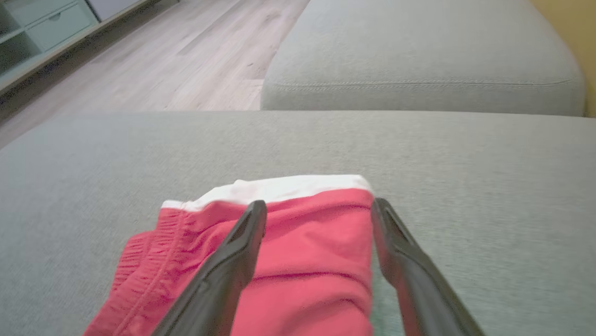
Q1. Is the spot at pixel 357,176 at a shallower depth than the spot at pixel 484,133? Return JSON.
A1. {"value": true}

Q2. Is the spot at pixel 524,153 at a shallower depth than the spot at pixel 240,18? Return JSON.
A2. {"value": true}

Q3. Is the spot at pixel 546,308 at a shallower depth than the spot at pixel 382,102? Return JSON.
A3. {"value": true}

